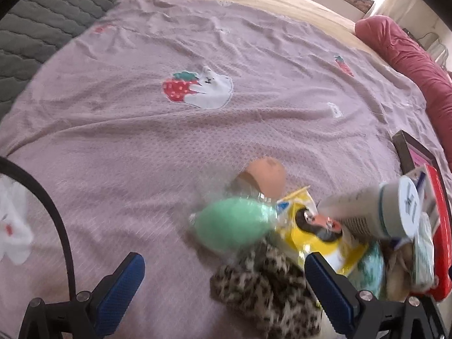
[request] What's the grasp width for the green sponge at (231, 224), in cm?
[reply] Around 3.7 cm across.
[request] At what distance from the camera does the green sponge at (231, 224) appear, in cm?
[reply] Approximately 13.8 cm.
